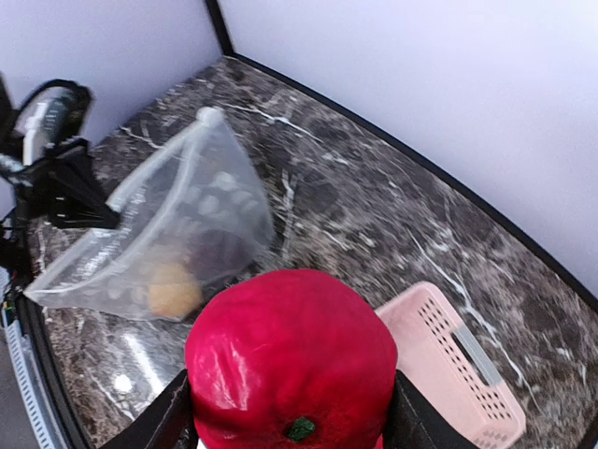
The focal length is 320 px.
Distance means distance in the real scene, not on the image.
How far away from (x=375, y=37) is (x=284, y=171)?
27.2 centimetres

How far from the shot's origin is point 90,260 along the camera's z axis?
273 millimetres

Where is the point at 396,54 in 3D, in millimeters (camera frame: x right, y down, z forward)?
(164, -262, 428)

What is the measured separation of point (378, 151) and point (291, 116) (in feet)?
0.62

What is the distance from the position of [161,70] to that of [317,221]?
24.51 inches

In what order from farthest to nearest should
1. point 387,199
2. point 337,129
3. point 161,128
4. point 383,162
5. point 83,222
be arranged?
point 161,128
point 337,129
point 383,162
point 387,199
point 83,222

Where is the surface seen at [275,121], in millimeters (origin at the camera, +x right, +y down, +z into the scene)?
(-30, -205, 611)

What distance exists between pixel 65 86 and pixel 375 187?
0.44m

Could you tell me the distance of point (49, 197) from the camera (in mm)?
242

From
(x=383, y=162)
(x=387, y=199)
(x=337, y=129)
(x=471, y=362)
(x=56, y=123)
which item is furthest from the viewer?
(x=337, y=129)

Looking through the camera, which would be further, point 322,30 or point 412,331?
point 322,30

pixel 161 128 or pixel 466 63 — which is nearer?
pixel 466 63

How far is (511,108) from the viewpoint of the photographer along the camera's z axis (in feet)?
1.07

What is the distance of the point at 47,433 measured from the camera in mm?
353

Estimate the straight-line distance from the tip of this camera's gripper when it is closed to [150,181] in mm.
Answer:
240

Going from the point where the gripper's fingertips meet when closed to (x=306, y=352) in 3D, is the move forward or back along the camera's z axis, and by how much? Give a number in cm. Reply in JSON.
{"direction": "back", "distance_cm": 2.2}

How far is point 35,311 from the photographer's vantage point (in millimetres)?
479

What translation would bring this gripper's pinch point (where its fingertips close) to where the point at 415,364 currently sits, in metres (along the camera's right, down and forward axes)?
(0.155, 0.121, 0.259)

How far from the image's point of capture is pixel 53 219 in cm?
25.7

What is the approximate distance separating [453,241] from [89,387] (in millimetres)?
606

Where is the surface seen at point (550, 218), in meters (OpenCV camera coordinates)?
(0.385, -0.010, 0.365)

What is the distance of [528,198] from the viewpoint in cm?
38.6

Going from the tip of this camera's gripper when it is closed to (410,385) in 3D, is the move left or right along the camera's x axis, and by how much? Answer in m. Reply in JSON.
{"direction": "right", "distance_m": 0.033}

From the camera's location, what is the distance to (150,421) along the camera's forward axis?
61mm

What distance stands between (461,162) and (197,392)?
20.34 inches

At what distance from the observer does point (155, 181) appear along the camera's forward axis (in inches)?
10.90

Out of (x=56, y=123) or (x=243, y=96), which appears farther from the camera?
(x=243, y=96)
